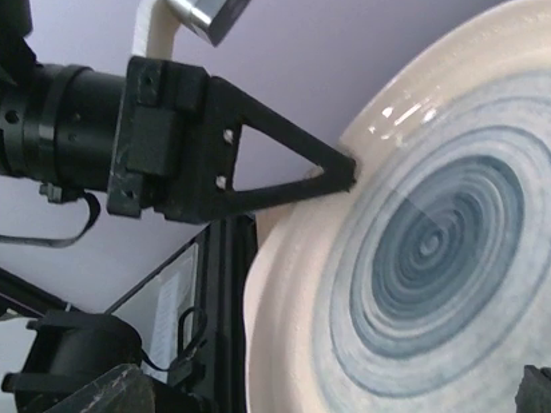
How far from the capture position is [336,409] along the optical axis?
167mm

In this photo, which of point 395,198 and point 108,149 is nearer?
point 395,198

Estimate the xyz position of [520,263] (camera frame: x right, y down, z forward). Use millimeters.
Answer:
(66, 15, 134)

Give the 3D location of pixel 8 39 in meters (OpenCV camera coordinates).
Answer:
(-0.109, -0.069, 0.224)

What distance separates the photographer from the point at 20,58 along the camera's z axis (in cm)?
23.3

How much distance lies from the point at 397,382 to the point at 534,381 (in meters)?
0.070

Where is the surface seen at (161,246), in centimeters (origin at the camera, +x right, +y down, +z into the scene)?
(-15.2, 5.4, 71.8)

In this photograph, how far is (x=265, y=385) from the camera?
7.82 inches

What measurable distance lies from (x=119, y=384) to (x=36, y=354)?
1.049 ft

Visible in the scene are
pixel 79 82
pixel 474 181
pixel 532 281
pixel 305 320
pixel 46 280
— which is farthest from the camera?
pixel 46 280

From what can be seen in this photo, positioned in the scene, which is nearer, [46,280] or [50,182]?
[50,182]

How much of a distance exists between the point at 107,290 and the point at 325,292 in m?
0.604

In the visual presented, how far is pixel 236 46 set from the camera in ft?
1.863

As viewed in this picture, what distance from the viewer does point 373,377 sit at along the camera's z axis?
0.160 m

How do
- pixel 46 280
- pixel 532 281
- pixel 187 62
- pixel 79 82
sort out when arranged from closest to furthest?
pixel 532 281 → pixel 79 82 → pixel 187 62 → pixel 46 280

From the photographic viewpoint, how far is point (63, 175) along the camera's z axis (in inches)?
9.55

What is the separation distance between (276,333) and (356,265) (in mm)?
47

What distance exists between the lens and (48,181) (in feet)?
0.808

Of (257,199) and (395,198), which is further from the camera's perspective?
(257,199)

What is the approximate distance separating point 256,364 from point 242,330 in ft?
1.006

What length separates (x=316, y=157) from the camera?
0.248m

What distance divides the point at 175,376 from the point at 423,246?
1.260 ft

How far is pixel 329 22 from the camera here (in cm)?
55.9
